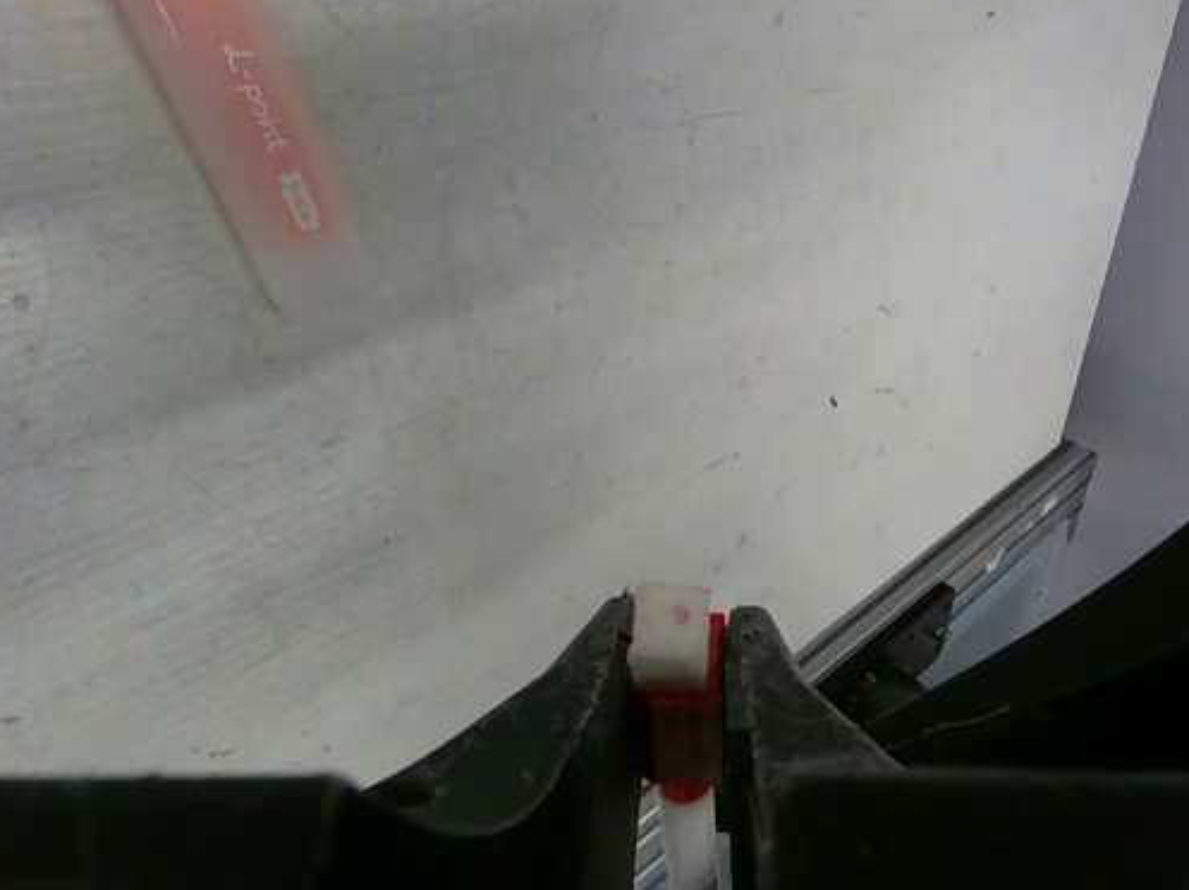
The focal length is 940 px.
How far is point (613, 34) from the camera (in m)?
0.25
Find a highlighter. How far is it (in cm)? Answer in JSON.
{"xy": [197, 8], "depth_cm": 17.2}
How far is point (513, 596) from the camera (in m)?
0.32
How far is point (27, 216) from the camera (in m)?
0.17
